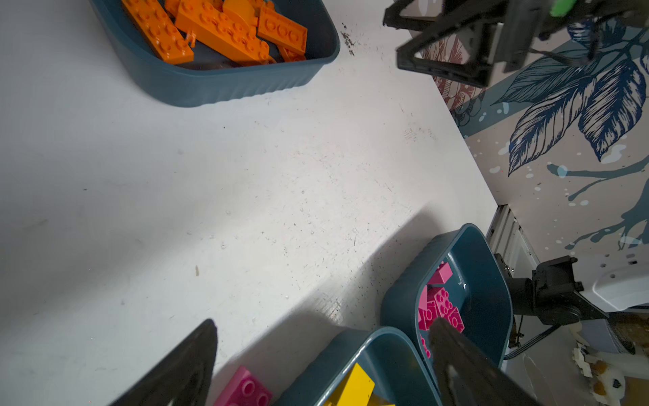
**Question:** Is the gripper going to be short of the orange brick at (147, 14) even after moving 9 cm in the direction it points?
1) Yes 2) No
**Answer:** 1

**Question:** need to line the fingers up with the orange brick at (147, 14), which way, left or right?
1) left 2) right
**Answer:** 1

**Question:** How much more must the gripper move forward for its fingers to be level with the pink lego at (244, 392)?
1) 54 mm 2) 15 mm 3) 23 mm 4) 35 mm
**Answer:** 4

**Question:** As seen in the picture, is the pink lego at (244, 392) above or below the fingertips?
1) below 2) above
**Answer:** 1

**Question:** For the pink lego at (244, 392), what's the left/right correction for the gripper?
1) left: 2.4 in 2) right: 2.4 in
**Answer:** 1

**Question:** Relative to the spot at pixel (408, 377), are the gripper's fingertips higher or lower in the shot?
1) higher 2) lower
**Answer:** 1

